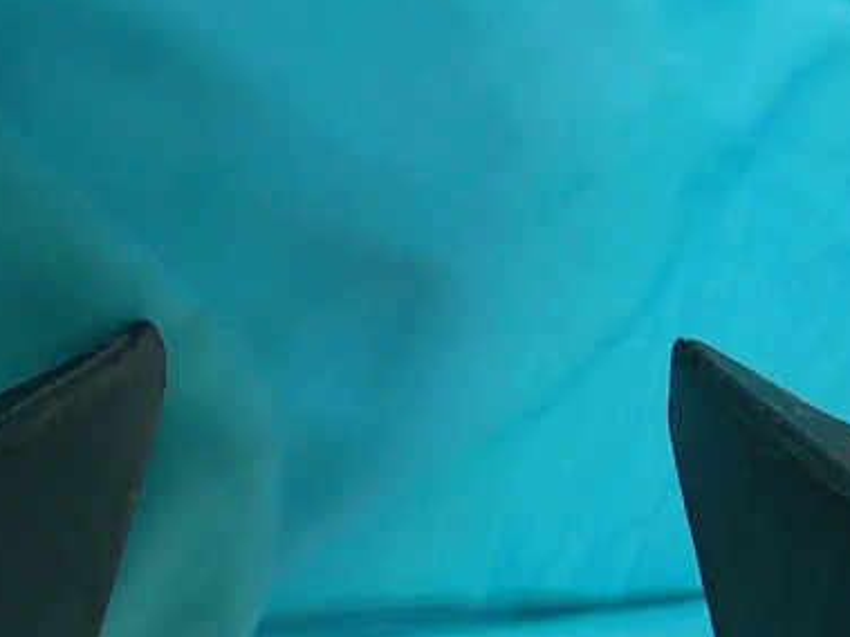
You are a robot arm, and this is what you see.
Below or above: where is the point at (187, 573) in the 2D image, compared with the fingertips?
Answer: below
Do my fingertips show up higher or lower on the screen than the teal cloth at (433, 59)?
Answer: lower
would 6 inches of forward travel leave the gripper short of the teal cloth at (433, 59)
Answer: no
